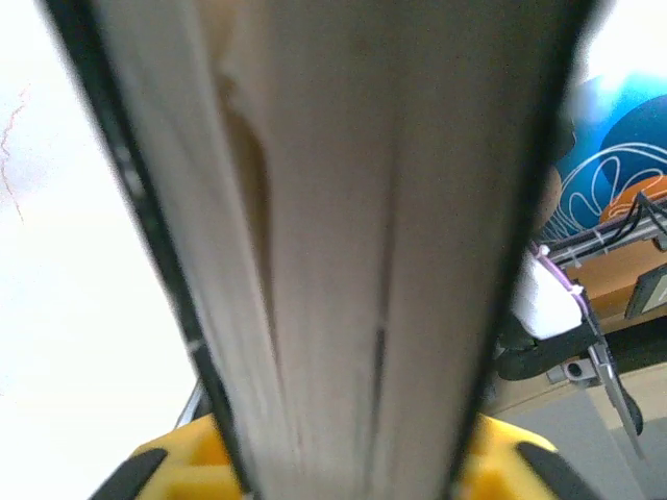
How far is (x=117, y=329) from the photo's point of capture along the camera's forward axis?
15.15 inches

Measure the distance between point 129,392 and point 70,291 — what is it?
0.10m

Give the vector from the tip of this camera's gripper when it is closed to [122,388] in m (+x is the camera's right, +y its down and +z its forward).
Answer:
(-0.192, 0.091, 0.271)

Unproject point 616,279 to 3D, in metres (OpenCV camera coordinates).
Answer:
(0.498, 0.057, 0.717)

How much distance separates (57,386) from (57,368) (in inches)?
0.59

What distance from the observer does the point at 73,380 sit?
1.092 ft

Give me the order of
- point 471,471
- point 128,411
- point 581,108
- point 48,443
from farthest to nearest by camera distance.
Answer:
point 581,108 > point 128,411 > point 48,443 > point 471,471

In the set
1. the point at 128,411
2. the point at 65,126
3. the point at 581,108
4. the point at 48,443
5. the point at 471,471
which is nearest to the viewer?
the point at 471,471

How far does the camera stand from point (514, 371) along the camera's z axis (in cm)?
45.8

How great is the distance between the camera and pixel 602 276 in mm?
723

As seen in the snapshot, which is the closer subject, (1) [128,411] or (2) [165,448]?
(2) [165,448]

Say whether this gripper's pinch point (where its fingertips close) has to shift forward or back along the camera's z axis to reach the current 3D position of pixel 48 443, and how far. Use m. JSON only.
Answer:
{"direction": "forward", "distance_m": 0.207}

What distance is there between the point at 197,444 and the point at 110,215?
434 mm

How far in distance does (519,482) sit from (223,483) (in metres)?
0.04

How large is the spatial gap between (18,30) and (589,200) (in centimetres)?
82.1

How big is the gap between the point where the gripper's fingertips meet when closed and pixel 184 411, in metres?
0.37

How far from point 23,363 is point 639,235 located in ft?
2.59

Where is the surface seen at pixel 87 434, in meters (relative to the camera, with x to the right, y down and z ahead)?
(-0.198, 0.150, 0.324)

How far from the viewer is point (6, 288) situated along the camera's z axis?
321 mm

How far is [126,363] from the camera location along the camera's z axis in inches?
14.90

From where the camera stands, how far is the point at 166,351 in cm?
42.0

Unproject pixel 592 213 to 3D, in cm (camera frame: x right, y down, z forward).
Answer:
(44.0, -5.9, 69.3)

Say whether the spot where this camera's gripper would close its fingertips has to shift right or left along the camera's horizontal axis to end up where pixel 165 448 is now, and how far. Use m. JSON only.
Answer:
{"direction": "left", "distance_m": 0.028}

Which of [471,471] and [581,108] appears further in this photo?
[581,108]

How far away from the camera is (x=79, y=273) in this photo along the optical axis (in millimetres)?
377

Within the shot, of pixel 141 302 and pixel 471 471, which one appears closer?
pixel 471 471

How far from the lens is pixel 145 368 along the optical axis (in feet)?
1.28
